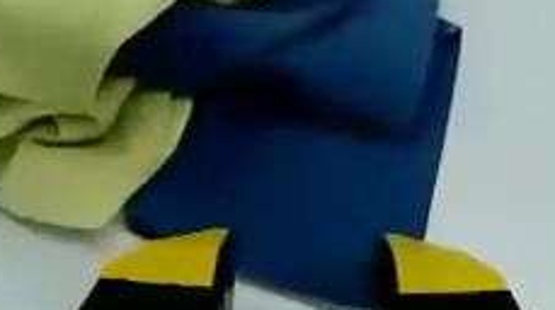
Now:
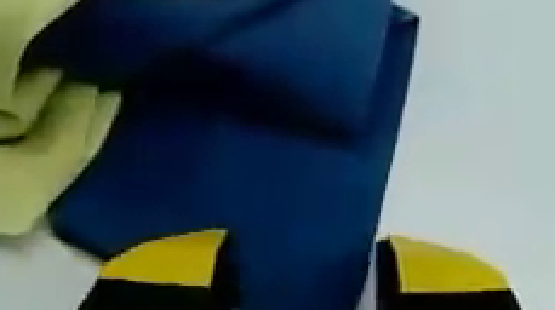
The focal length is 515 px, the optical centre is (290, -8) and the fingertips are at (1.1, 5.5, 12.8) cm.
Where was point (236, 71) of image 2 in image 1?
[294, 79]
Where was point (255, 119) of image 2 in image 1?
[313, 123]
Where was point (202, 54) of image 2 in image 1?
[263, 64]
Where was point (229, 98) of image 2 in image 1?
[288, 103]
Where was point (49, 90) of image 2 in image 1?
[124, 97]
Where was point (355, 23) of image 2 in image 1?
[402, 36]
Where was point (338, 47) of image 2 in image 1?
[387, 58]
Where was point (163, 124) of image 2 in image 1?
[230, 128]
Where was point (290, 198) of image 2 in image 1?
[350, 192]
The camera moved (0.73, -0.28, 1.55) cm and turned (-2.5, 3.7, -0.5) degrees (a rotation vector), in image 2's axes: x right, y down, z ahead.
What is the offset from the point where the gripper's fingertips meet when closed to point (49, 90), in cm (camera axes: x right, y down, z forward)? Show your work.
Match in image 1: (124, 97)
Lens distortion: too large to triangulate
Depth by eye ≈ 13.7 cm
Right of the camera ≈ -7.0 cm
Down from the camera ≈ 2.9 cm
Offset = (right, down, depth) - fingertips = (-7.0, 2.9, 13.7) - (1.1, 5.5, 12.8) = (-8.1, -2.6, 0.9) cm
Is that point where the fingertips would close? no
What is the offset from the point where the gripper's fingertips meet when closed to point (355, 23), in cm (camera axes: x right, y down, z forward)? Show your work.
Match in image 1: (402, 36)
Lens distortion: too large to triangulate
Depth by eye ≈ 15.2 cm
Right of the camera = (x - centre x) * depth / focal length = (355 - 290) * 15.2 / 515 = 1.9 cm
Down from the camera = (y - centre y) * depth / focal length = (23 - (-8)) * 15.2 / 515 = 0.9 cm
Offset = (right, down, depth) - fingertips = (1.9, 0.9, 15.2) - (1.1, 5.5, 12.8) = (0.8, -4.6, 2.4) cm
Is that point where the fingertips would close? no
